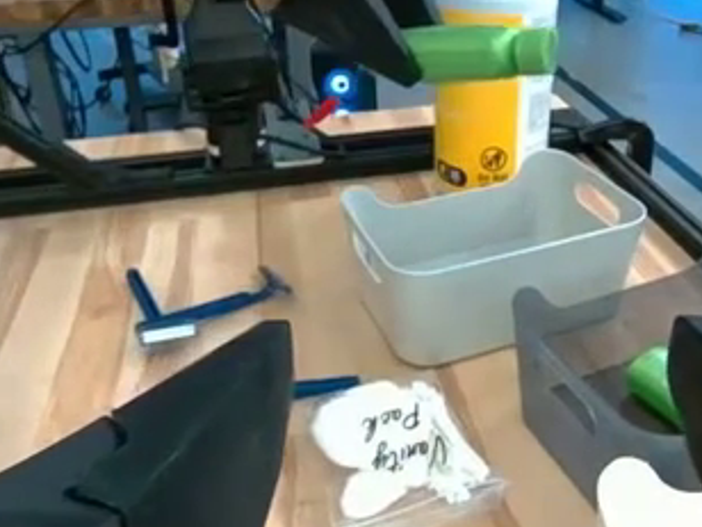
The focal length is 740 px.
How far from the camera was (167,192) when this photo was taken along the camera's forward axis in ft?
2.445

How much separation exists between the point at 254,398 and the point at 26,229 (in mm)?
686

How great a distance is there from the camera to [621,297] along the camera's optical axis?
18.26 inches

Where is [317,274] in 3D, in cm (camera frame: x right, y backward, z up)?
(-2.5, -61.1, -0.9)

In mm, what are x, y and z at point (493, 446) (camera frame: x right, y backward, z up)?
(85, -439, -108)

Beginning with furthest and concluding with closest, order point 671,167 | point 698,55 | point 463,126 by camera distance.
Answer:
point 698,55 > point 671,167 > point 463,126

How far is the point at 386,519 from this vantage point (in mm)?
394

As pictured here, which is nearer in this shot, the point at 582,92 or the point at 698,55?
the point at 582,92

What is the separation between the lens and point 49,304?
603mm

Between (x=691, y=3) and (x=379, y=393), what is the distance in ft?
17.100

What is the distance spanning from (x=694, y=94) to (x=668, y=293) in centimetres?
335.8

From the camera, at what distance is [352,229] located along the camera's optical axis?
1.756 ft

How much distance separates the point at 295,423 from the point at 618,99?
3320 mm

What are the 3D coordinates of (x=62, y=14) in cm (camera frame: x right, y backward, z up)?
(-61.4, -164.0, 53.5)

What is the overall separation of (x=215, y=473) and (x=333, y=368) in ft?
1.421

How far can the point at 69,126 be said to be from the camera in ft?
6.146

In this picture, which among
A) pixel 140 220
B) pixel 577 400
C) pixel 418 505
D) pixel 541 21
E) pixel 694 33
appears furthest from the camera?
pixel 694 33

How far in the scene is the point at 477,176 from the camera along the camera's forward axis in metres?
0.657

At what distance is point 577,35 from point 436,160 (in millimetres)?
4162

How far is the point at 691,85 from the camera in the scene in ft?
11.579

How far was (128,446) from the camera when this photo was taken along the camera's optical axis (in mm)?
71

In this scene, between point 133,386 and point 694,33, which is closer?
point 133,386

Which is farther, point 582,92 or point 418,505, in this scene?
point 582,92
